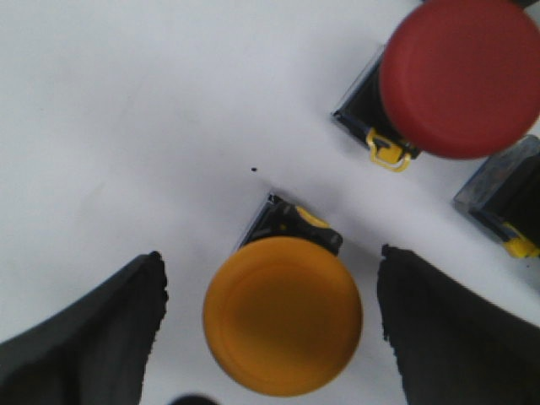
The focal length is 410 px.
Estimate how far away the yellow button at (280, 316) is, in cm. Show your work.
Physical size ≈ 3.8 cm
Opposite edges: (203, 316), (361, 316)
Size in the image = 361 − 203 = 158 px
Distance = focal length × physical size ÷ size in the image = 410 × 3.8 ÷ 158 = 9.9 cm
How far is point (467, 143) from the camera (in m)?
0.094
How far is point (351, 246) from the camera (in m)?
0.173
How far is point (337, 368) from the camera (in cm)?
9.9
